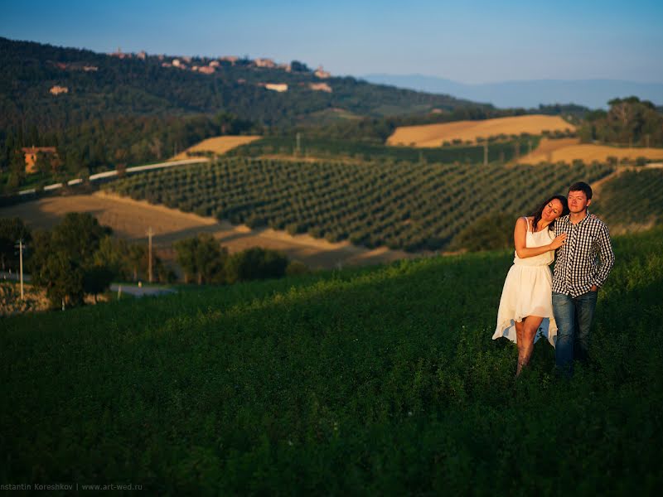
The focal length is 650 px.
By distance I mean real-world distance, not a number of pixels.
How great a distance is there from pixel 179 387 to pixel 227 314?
15.6 feet

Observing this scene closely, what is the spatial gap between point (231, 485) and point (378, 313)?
266 inches

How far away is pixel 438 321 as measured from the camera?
10285 mm

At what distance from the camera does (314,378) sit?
7.91 metres

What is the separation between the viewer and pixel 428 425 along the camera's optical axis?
6.03 meters

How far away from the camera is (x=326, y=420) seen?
6.16 meters

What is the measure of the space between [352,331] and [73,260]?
2425cm

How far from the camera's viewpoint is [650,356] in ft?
21.6

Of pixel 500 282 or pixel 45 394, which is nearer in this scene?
pixel 45 394

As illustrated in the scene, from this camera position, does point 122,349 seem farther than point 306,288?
No

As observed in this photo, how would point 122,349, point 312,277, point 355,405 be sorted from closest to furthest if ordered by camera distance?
point 355,405 → point 122,349 → point 312,277

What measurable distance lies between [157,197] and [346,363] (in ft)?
200

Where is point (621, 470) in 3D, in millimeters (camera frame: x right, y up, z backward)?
(2129, -1636, -4708)

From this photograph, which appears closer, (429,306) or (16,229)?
(429,306)

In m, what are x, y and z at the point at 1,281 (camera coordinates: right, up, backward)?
(-16.81, -1.67, -33.31)

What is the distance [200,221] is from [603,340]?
187 feet

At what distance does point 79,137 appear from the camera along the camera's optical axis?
48957mm

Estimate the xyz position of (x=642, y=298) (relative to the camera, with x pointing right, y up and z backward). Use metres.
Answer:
(4.81, -0.78, -9.90)

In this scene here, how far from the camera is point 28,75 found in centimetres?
4225

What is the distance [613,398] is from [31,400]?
637 cm

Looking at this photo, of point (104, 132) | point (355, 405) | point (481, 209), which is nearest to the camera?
point (355, 405)

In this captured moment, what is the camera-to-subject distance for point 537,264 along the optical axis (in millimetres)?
7131

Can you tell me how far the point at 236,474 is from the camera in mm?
5072
